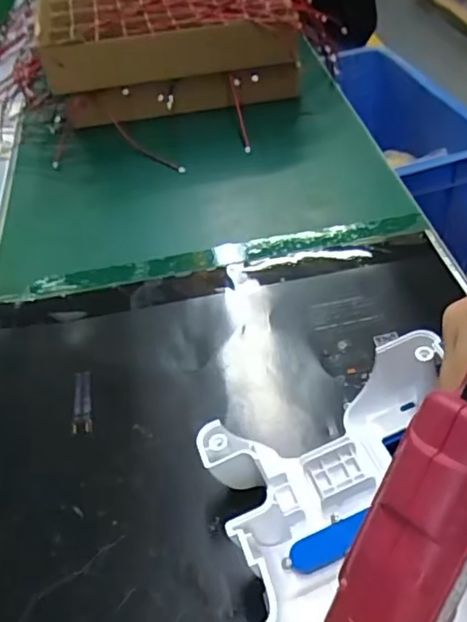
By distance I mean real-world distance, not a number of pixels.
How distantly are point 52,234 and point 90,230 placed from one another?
0.035 meters

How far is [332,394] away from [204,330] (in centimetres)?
10.2

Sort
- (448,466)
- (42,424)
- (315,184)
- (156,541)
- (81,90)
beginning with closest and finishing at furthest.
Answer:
(448,466)
(156,541)
(42,424)
(315,184)
(81,90)

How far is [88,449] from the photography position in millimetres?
343

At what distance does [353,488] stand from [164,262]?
0.242 meters

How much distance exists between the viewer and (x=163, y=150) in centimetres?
55.9

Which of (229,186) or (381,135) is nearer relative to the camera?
(229,186)

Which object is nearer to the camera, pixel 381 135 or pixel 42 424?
pixel 42 424

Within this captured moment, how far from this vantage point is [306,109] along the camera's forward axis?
612mm

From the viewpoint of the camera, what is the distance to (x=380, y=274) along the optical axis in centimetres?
42.3

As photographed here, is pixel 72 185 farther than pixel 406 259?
Yes

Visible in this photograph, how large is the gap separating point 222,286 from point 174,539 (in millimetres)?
187

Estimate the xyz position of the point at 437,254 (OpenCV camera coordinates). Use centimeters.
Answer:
(15.4, -4.3, 42.7)

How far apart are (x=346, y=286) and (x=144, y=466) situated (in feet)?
0.623

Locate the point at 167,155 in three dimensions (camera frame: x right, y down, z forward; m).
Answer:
(-0.063, -0.150, 0.556)

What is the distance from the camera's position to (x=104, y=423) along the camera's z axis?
35.4 cm

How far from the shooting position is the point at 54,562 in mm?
295

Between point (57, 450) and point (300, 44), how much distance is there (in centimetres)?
45.7

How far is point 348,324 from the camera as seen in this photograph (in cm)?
39.0

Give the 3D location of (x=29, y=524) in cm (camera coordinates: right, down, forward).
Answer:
(-10.8, 11.4, 31.1)

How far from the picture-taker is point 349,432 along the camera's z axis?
0.320m

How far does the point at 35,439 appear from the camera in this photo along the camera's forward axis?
13.71 inches

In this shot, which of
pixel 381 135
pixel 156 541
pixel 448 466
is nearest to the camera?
pixel 448 466
